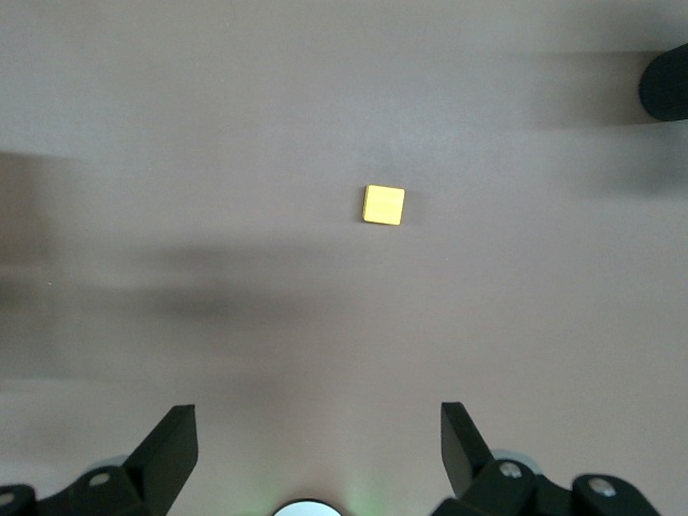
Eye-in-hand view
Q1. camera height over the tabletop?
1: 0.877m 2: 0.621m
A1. 2

